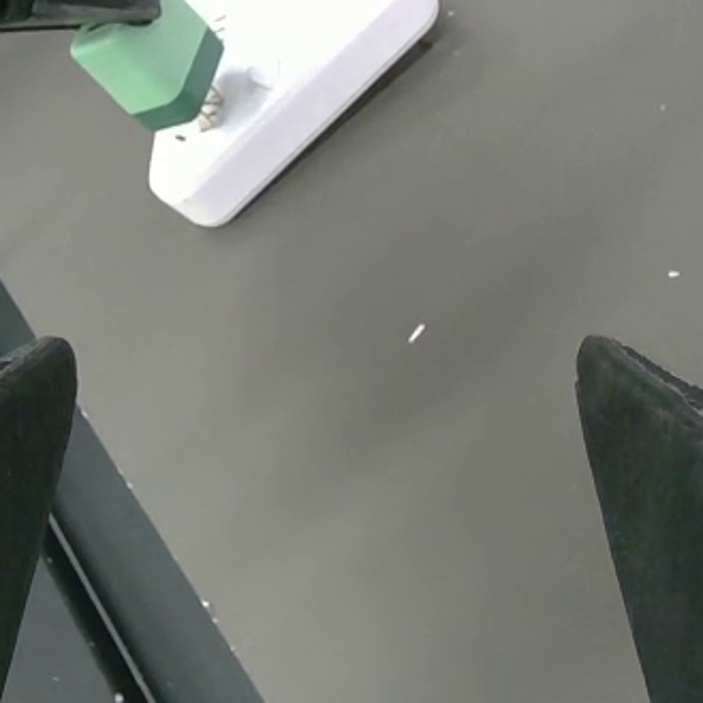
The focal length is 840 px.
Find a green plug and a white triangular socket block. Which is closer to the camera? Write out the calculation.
Green plug: pixel (159, 65), depth: about 28.6 cm
White triangular socket block: pixel (330, 9), depth: about 32.0 cm
Comparison: 28.6 < 32.0
Answer: green plug
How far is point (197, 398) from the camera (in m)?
0.320
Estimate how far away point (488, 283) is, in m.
0.300
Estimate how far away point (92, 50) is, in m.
0.278
